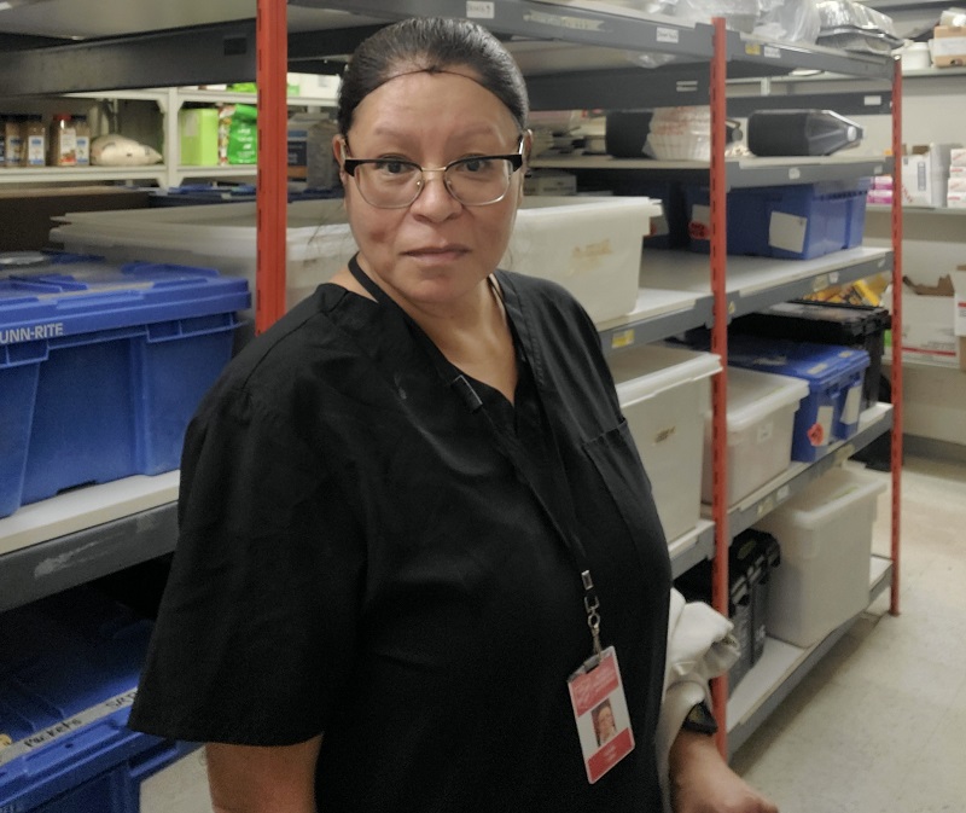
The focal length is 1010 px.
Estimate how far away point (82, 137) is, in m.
4.363
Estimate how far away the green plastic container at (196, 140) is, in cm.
478.1
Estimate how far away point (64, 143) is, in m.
4.289
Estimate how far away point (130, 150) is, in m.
4.441
